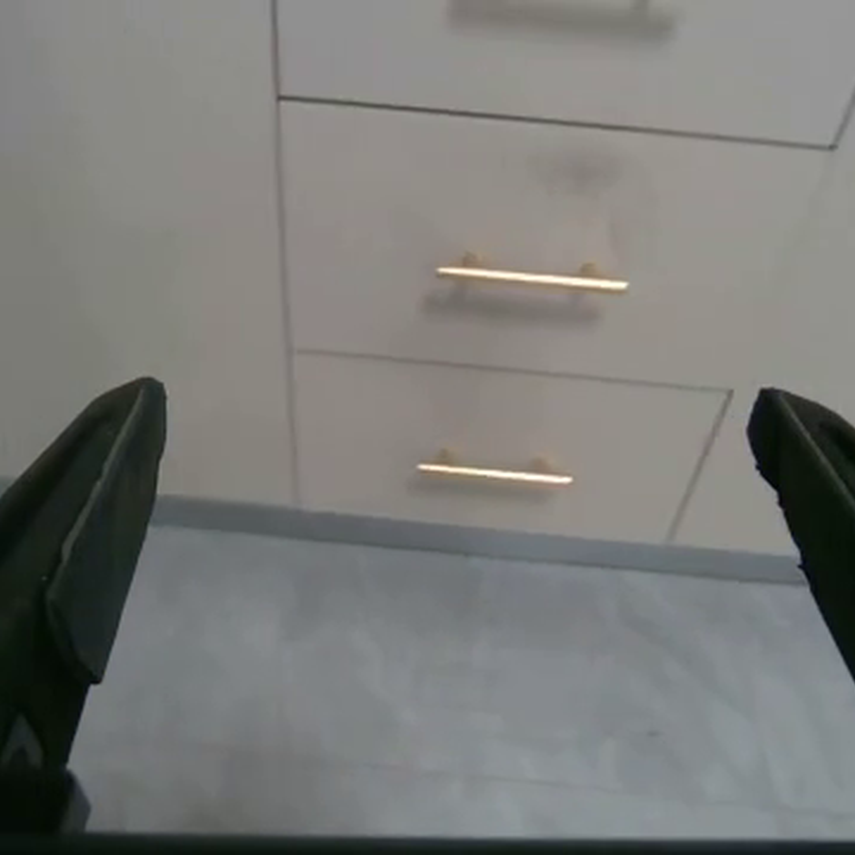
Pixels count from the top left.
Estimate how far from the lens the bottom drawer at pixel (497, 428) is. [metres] ~0.72 metres
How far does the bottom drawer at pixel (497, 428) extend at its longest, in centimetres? ~37 centimetres
